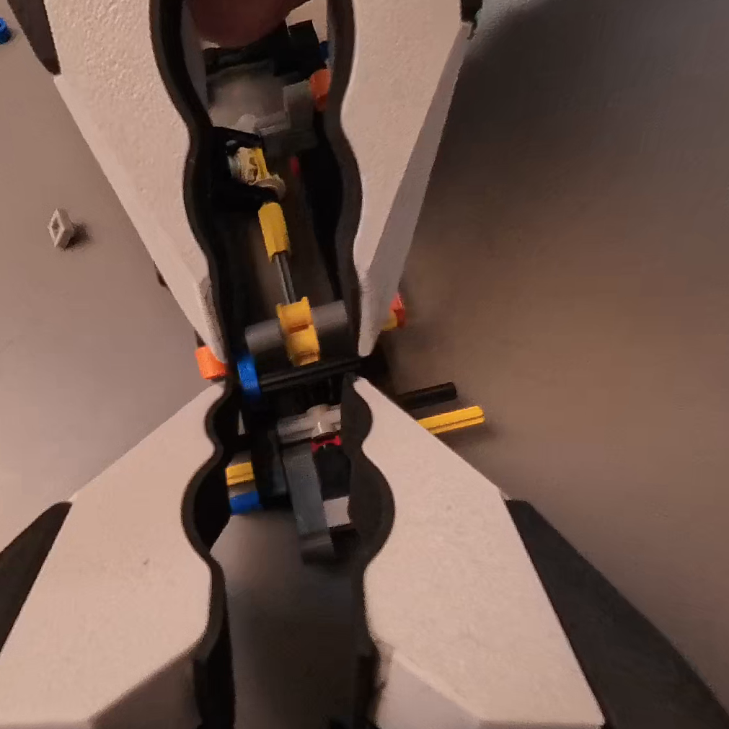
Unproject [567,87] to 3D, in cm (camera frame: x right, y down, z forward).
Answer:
(6.3, -8.6, 21.3)

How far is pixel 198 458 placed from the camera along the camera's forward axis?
98 mm

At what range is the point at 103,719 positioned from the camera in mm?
55

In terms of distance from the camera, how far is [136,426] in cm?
15.4

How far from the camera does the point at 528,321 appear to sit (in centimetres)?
17.7

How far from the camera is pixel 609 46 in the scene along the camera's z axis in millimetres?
221

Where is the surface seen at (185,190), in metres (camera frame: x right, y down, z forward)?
(-0.035, -0.032, 0.113)

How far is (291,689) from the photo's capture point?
130 mm

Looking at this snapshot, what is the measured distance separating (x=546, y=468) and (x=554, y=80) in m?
0.131

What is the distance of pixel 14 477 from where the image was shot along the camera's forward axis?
14.5cm

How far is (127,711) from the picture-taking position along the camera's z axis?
2.22 inches

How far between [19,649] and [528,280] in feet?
0.527

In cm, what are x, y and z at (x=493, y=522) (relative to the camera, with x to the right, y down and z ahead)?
(1.9, 2.5, 9.0)

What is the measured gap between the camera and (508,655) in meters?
0.068
